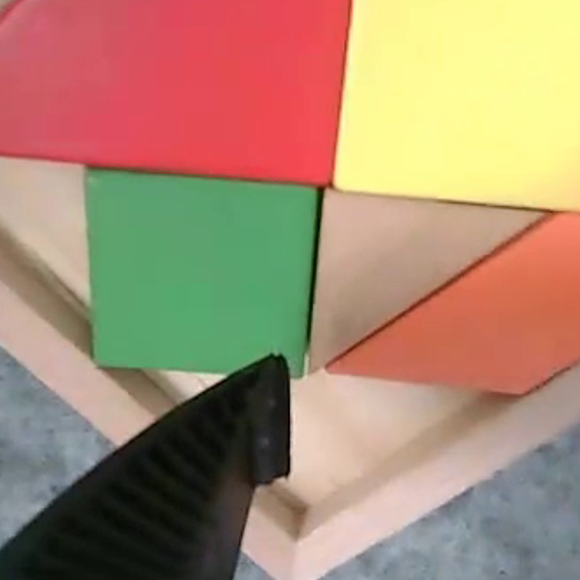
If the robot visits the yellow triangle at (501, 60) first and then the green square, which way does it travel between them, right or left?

Left.

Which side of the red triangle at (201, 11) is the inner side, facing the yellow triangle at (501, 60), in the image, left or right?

Right.

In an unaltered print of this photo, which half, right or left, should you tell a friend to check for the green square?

Left.

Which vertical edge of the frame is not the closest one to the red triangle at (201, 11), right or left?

Right.

